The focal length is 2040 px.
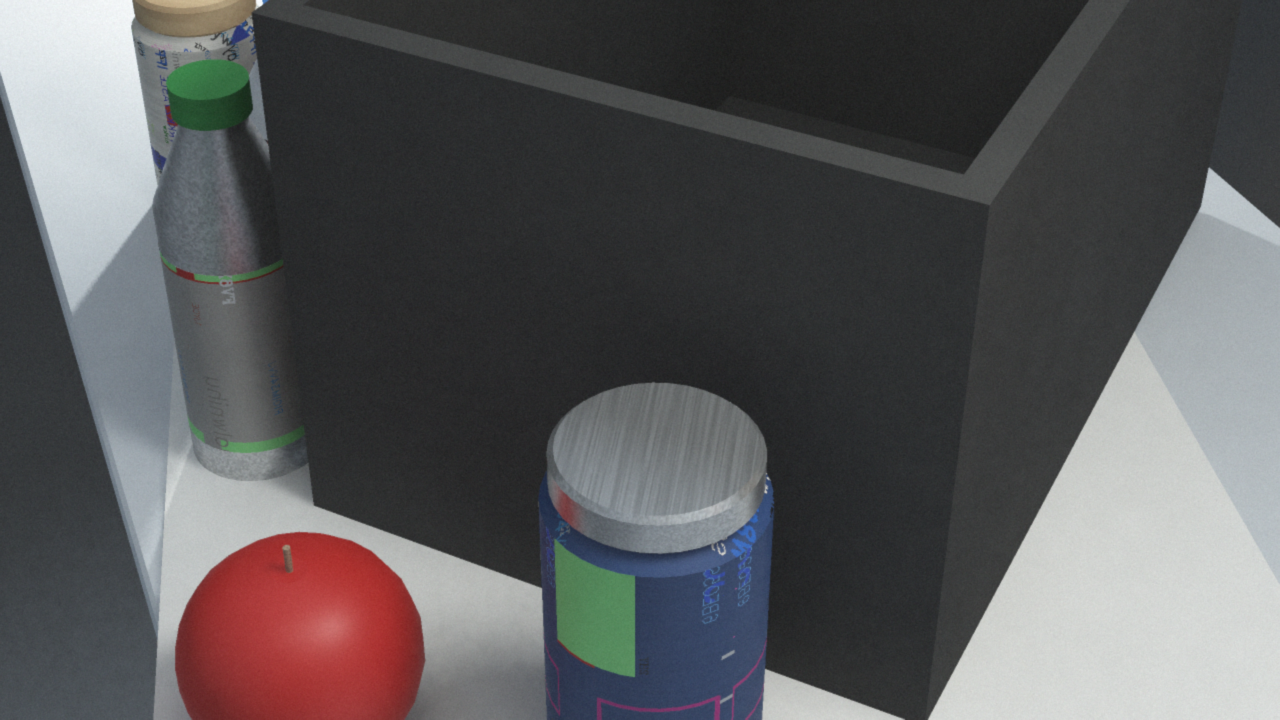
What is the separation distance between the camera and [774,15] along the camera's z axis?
1032 millimetres

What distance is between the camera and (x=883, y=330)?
2.081 ft

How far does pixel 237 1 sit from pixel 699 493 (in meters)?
0.429

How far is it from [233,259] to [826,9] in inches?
14.84

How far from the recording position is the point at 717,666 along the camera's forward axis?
634 mm

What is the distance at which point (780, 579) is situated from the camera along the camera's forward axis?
28.22 inches

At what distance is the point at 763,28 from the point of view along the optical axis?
103.9cm

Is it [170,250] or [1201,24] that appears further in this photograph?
[1201,24]

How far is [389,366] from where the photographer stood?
750 mm

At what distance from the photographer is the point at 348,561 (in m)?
0.684

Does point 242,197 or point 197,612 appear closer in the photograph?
point 197,612

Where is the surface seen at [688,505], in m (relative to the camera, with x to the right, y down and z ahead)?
(0.014, 0.043, 0.599)

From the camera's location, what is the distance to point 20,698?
1.663 meters

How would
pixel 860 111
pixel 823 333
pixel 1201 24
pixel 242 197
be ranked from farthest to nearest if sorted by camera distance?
pixel 860 111 > pixel 1201 24 > pixel 242 197 > pixel 823 333

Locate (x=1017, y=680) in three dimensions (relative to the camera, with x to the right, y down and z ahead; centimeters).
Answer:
(13.7, 11.7, 74.2)

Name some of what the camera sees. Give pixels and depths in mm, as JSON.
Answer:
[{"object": "bottle", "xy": [227, 279], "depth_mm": 769}]

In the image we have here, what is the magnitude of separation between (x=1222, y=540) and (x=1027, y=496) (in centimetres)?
8.5

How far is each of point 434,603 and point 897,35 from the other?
0.399 m
